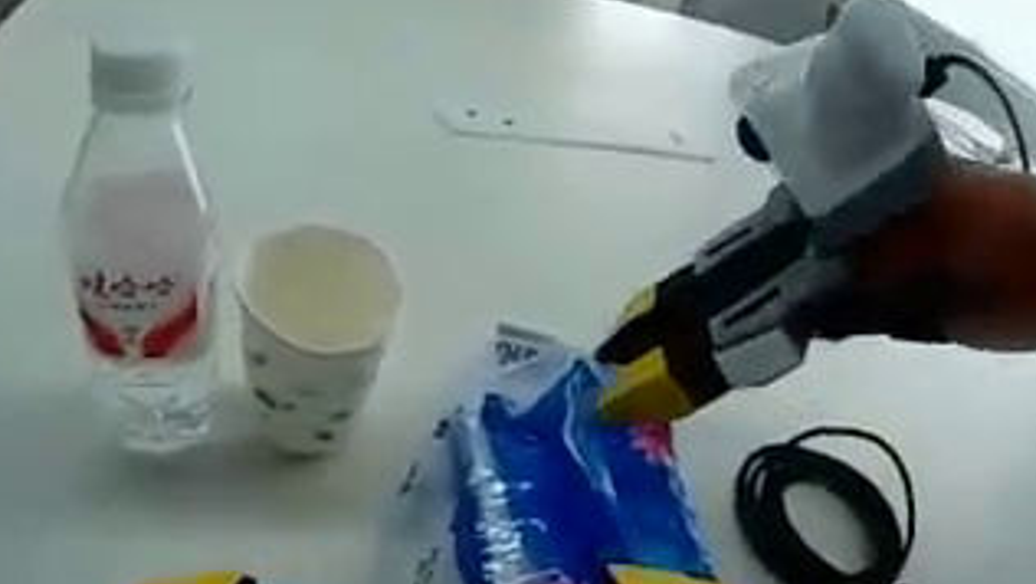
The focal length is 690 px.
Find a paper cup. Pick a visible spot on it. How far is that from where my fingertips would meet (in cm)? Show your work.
Where the fingertips would meet: at (415, 545), depth ≈ 12.4 cm
Paper cup: at (316, 283), depth ≈ 28.6 cm
Ahead = object depth - fingertip depth = 28.6 - 12.4 = 16.2 cm
Right of the fingertips ≈ -4.4 cm
Down from the fingertips ≈ -4.8 cm
Straight-line distance = √(ahead² + right² + down²) = √(16.2² + (-4.4)² + (-4.8)²) = 17.5 cm
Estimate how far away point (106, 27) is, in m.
0.635
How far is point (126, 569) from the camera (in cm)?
23.2
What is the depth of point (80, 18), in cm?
65.0
